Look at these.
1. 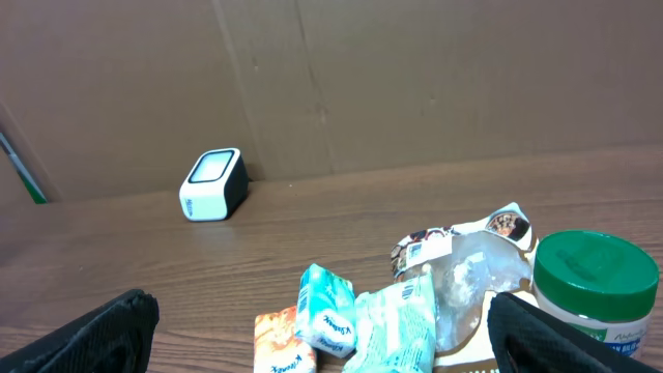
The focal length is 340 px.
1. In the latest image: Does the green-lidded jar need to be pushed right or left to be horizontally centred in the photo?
left
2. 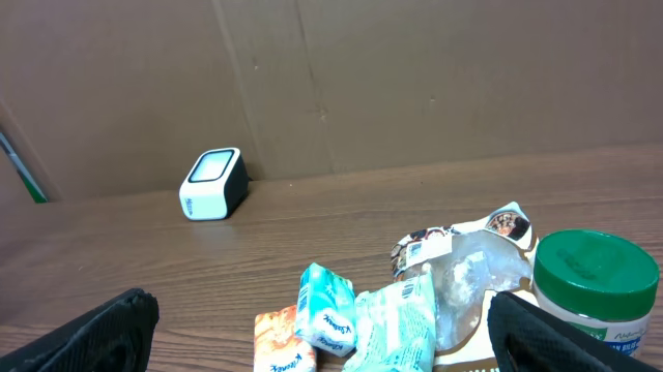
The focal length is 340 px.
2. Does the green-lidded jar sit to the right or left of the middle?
right
